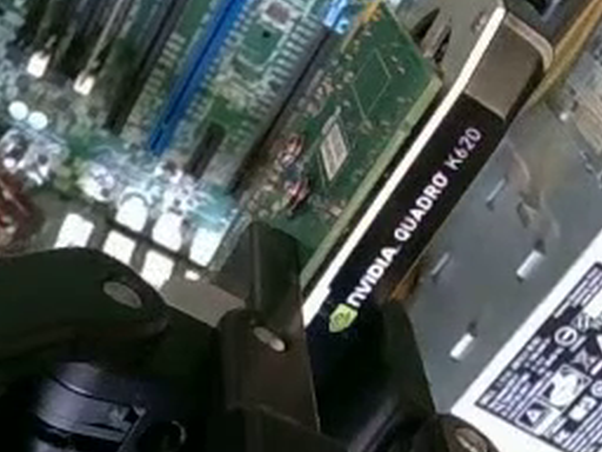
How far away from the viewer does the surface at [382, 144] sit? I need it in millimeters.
Close to 133 mm.
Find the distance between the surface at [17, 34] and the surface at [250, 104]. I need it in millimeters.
I'd say 103 mm.
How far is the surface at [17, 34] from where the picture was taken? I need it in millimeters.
The camera is 402 mm from the surface at [17, 34].
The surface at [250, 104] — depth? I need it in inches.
Approximately 16.6 in.
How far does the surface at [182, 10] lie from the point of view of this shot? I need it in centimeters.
Around 40.3 cm.
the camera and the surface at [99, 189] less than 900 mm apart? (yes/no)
yes
